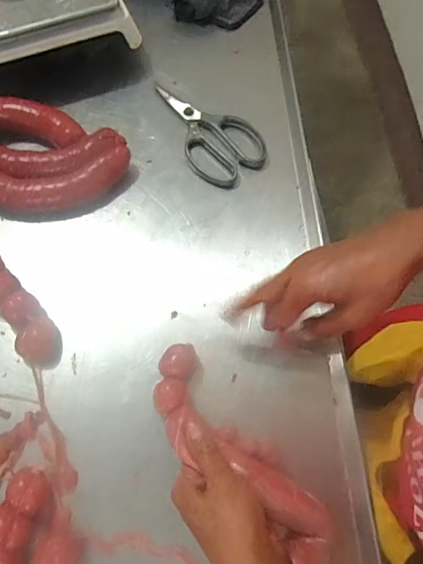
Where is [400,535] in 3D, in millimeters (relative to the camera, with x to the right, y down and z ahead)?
(156, 211, 378)

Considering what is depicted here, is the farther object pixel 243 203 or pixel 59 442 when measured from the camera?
pixel 243 203

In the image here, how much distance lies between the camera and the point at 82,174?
50.8cm

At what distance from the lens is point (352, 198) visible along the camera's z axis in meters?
1.678

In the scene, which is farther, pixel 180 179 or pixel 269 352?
pixel 180 179

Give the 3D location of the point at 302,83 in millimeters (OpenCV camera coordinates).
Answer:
(391, -865, 1858)

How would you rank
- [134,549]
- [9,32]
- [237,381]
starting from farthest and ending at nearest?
1. [9,32]
2. [237,381]
3. [134,549]

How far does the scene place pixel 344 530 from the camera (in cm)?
41.2

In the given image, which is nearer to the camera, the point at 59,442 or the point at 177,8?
the point at 59,442

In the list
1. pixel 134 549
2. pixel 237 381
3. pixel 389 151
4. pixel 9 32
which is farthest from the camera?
pixel 389 151

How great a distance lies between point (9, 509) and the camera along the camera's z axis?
37.0 centimetres

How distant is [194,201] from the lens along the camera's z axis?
20.98 inches

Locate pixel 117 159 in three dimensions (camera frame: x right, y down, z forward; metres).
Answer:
(-0.119, -0.154, 0.520)

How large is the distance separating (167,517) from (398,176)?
5.155ft

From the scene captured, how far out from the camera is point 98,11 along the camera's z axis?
53.8cm

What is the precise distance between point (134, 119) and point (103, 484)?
1.474ft

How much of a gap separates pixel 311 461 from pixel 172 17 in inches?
25.53

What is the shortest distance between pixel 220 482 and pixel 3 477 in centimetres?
21.3

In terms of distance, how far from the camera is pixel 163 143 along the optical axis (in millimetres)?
562

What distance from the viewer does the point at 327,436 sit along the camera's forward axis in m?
0.440

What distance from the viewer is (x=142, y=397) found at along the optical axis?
0.451 m

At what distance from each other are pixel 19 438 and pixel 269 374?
25.9cm

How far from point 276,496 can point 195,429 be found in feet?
0.281
